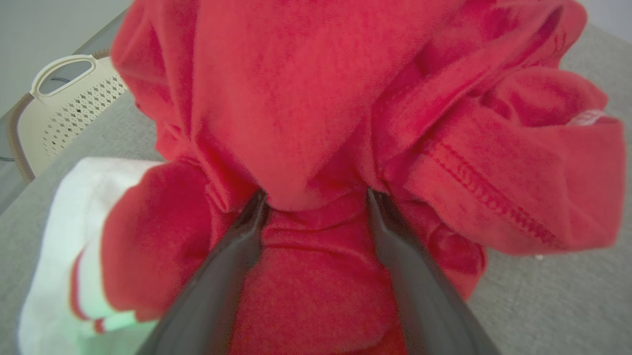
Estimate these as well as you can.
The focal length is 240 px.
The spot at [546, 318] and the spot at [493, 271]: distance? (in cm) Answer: It comes to 2.4 centimeters.
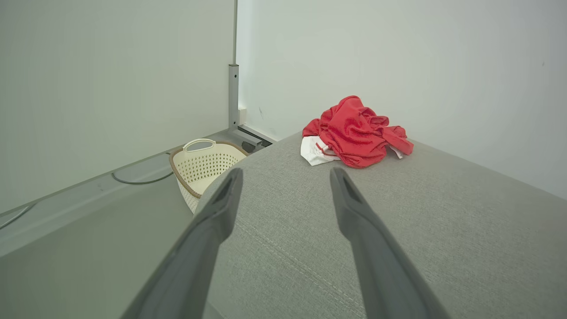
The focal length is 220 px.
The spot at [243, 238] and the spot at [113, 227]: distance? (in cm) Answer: It comes to 57.6 centimeters.
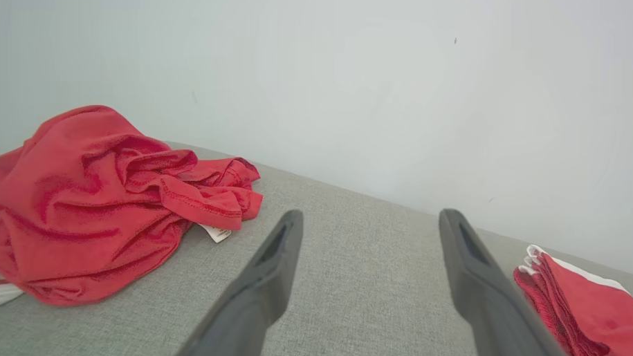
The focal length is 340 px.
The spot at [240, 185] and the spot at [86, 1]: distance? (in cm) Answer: It comes to 47.7 centimeters.
